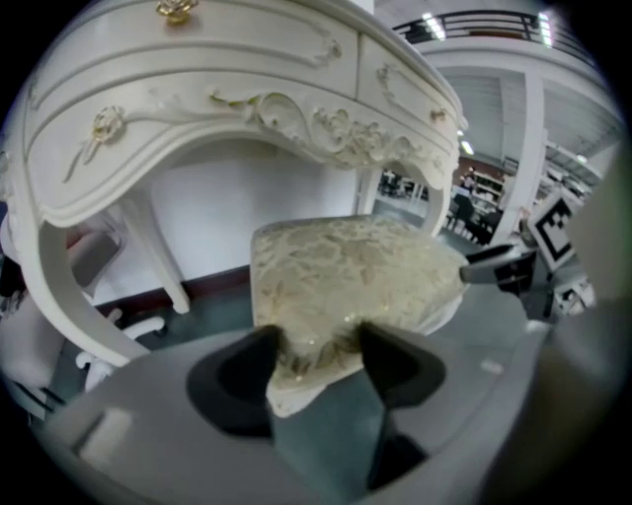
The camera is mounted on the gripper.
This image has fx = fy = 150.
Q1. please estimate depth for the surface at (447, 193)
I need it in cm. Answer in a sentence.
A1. In camera coordinates, the surface at (447, 193) has a depth of 37.8 cm.

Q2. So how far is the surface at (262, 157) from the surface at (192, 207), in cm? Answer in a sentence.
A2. A string stretched from the surface at (262, 157) to the surface at (192, 207) would measure 29.4 cm.

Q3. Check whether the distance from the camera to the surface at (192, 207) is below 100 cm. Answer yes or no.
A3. Yes

